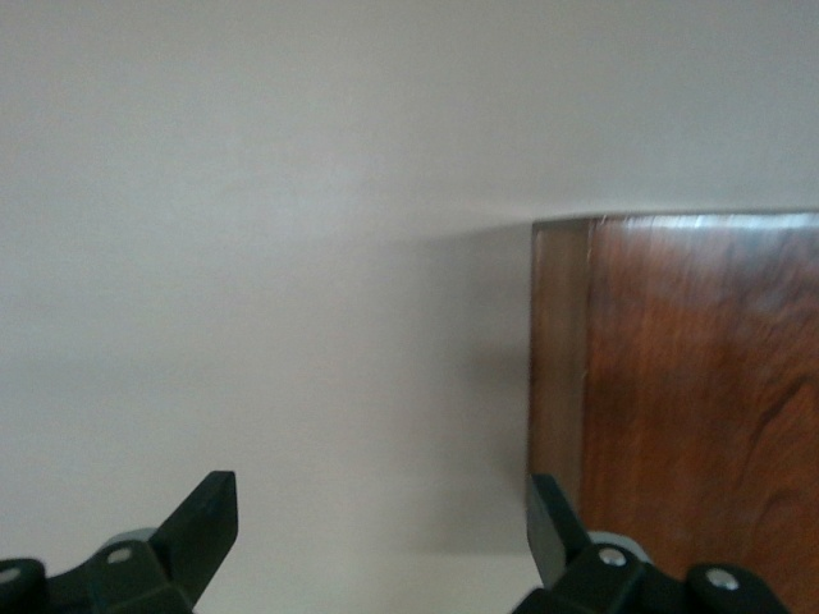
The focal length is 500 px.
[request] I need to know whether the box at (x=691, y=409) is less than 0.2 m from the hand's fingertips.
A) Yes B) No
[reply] B
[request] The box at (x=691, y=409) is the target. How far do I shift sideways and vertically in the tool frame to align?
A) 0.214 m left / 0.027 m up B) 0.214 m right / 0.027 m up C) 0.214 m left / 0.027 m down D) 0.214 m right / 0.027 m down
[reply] D
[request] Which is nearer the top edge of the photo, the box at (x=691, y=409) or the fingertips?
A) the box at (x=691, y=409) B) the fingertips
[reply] A
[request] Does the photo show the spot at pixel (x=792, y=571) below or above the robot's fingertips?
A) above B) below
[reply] B
